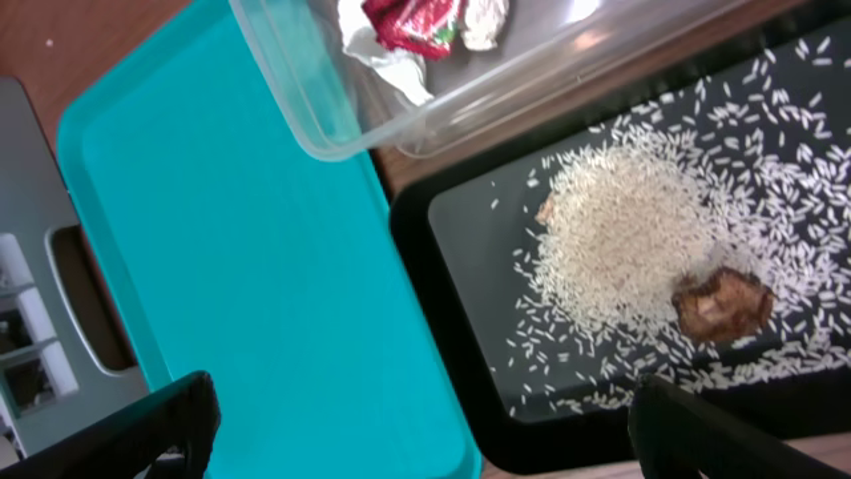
Query: What advance is still needed to bring the fingertips level with the brown chunk at (x=725, y=306) (centimetres)? Roughly is fine. Return JSON.
Result: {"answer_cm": 11}
Query: Say how the jaws should travel, in their own frame, to arrive at the black tray at (x=793, y=406). I need it in centimetres. Roughly is fine. Return JSON. Positive means right and down and forward.
Result: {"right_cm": 20, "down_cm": 11, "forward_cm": 10}
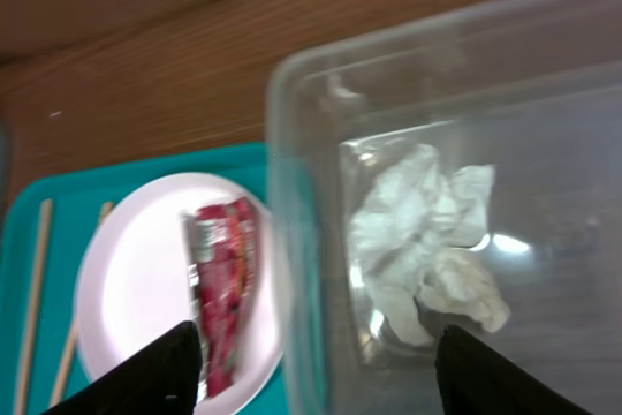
Query: What advance is still needed to bring the fingertips level with the teal tray at (x=81, y=189) (centimetres)? Roughly is fine. Return JSON.
Result: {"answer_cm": 26}
